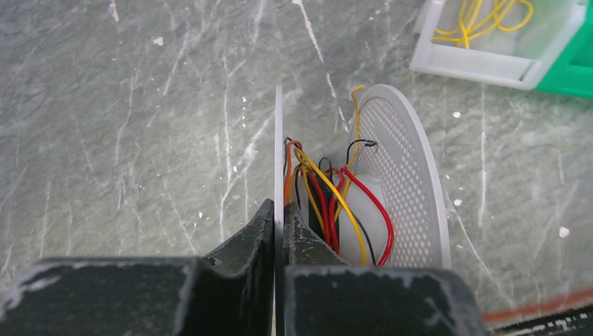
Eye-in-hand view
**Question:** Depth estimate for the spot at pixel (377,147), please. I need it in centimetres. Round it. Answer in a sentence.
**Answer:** The distance between the lens and the spot at pixel (377,147) is 19 centimetres.

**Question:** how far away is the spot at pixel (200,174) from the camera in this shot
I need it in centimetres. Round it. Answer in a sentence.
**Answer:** From where the picture was taken, the spot at pixel (200,174) is about 36 centimetres away.

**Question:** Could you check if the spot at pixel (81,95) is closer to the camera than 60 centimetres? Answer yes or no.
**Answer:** yes

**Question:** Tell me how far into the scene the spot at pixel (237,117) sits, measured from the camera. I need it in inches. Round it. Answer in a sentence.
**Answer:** In this image, the depth of the spot at pixel (237,117) is roughly 14 inches.

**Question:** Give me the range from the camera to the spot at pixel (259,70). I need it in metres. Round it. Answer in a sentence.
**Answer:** Looking through the camera, the spot at pixel (259,70) is about 0.36 metres away.

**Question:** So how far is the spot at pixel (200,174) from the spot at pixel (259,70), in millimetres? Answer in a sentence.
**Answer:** Measured point to point, the spot at pixel (200,174) and the spot at pixel (259,70) are 142 millimetres apart.

